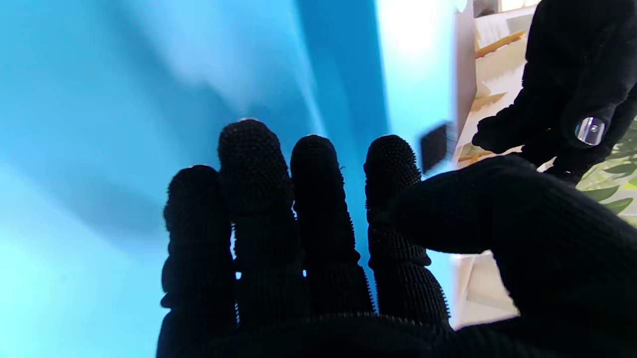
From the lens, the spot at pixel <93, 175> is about 0.140 m away.
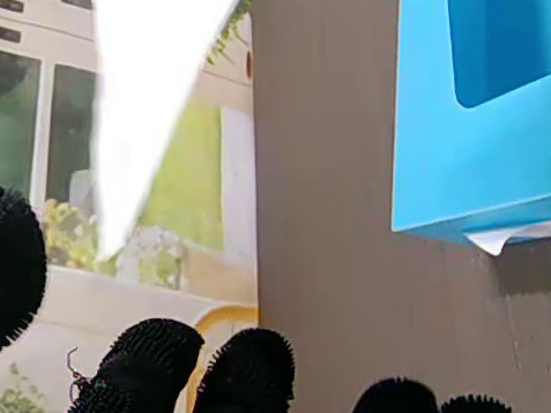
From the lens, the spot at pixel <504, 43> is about 0.355 m away.
